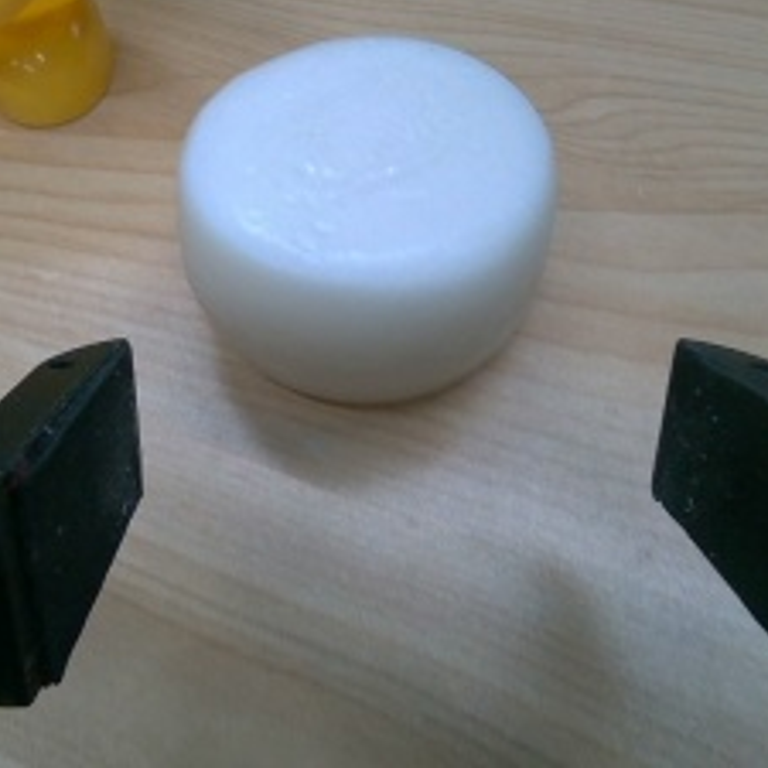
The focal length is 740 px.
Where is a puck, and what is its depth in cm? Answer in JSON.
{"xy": [370, 213], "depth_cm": 11.2}
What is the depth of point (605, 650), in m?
0.11
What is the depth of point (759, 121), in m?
0.18
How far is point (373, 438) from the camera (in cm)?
13.3
